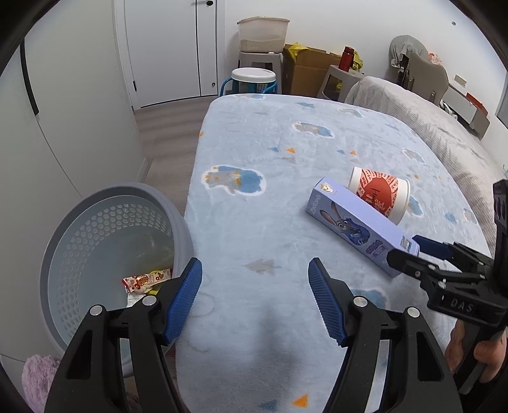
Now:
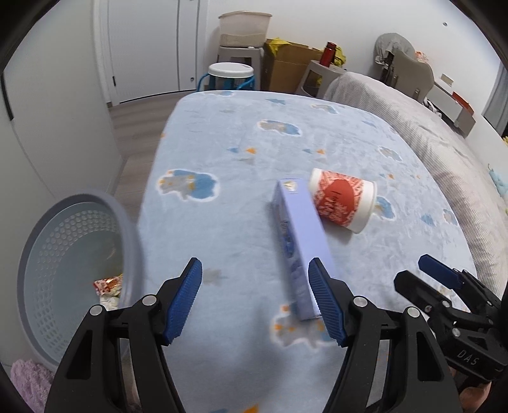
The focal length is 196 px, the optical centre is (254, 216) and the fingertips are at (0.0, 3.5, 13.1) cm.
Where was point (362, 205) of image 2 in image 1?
[398, 202]
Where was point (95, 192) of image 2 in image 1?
[135, 184]
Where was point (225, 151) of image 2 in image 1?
[266, 150]
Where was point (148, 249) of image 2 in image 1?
[197, 240]
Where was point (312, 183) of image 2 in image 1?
[353, 180]
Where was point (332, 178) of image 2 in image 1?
[371, 176]
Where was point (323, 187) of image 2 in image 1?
[363, 185]
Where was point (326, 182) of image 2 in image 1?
[366, 180]
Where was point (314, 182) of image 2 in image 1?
[355, 180]
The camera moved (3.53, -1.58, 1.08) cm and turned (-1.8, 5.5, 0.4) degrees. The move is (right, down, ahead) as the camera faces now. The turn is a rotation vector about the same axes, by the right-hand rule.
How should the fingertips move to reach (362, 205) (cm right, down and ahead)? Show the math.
Match in image 1: (398, 202)
Lens distortion: too large to triangulate
Depth by eye: about 19.3 cm
Right of the camera: about 11.9 cm
Down from the camera: about -1.2 cm
From the fingertips = (right, down, depth) - fingertips = (11.9, -1.2, 19.3) - (0.0, 3.5, 13.1) = (11.9, -4.7, 6.2) cm
Between the fingers? no
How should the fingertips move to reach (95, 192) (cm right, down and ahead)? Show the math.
Match in image 1: (135, 184)
Lens distortion: too large to triangulate
Depth by eye: about 20.3 cm
Right of the camera: about -22.2 cm
Down from the camera: about -3.4 cm
From the fingertips = (right, down, depth) - fingertips = (-22.2, -3.4, 20.3) - (0.0, 3.5, 13.1) = (-22.2, -6.9, 7.2) cm
Between the fingers? no
